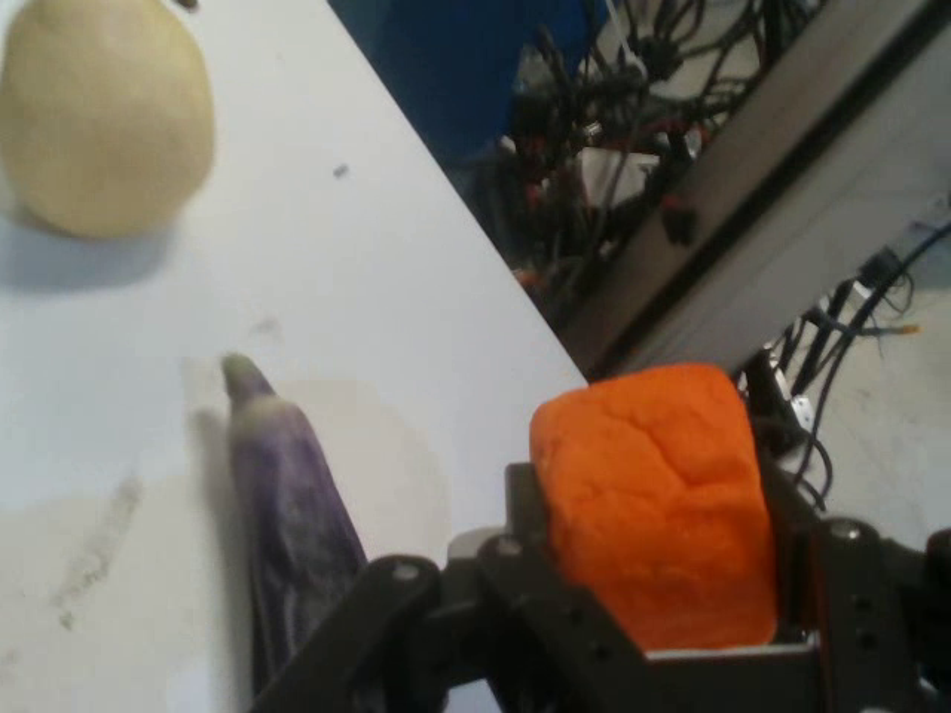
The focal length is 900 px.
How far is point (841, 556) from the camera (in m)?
0.12
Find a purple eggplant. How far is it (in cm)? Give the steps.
Position in the image: (305, 548)
Endpoints: (244, 522), (345, 510)
Size in the image = √((345 - 244)² + (522 - 510)²) = 102 px
Actual size ≈ 2.8 cm
Distance = focal length · actual size / size in the image = 900 · 2.8 / 102 = 24.7 cm
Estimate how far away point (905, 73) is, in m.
0.45
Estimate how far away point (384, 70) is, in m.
0.99
